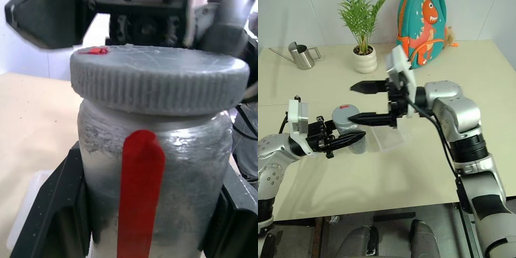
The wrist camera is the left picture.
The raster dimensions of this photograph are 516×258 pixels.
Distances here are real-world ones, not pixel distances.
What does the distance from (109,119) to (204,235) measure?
4.6 centimetres

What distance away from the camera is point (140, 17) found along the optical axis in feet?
0.400

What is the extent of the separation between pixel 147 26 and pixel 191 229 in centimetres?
11.0

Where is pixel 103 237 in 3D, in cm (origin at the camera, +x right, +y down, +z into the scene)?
(-0.8, 3.4, 6.6)

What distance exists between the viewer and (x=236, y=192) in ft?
0.205

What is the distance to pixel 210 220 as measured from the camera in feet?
0.213

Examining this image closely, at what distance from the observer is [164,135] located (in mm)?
55

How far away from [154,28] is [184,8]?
0.064 feet

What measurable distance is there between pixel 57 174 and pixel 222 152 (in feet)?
0.162

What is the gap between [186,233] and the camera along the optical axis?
0.061 meters

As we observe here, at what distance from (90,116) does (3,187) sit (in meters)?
0.288

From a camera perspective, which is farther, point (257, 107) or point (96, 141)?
point (257, 107)

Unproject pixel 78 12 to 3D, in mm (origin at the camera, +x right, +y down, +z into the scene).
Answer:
(-26, -59, 107)

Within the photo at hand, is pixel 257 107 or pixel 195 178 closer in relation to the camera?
pixel 195 178

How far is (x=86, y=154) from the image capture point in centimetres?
6.1

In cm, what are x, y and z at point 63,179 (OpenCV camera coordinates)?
(-2.0, 1.5, 6.3)

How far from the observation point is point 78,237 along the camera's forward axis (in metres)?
0.061

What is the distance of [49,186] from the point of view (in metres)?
0.062

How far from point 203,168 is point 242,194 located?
0.67 inches

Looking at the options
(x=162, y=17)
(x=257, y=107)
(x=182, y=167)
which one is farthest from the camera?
(x=257, y=107)

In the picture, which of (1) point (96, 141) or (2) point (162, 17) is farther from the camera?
(2) point (162, 17)

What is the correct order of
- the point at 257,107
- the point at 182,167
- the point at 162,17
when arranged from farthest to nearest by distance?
the point at 257,107, the point at 162,17, the point at 182,167

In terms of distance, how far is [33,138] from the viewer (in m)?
0.402
